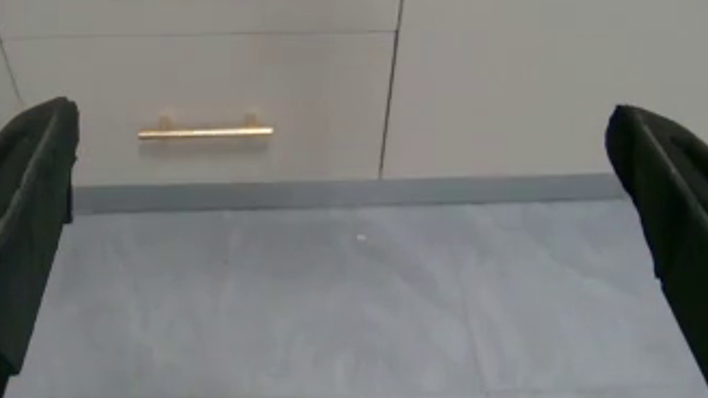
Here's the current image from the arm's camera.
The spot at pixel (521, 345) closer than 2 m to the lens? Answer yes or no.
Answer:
yes
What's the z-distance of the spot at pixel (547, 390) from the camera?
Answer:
Looks like 0.850 m.
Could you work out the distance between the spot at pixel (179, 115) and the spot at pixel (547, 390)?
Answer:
0.533 m or so.
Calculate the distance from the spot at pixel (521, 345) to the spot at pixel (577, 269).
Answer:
Roughly 0.142 m.
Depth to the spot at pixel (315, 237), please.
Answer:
The depth is 0.948 m.
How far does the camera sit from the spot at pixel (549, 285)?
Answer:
About 0.936 m from the camera.
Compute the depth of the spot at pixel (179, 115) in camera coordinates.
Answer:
Looks like 0.821 m.
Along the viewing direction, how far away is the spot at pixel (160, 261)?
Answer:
The depth is 0.907 m.
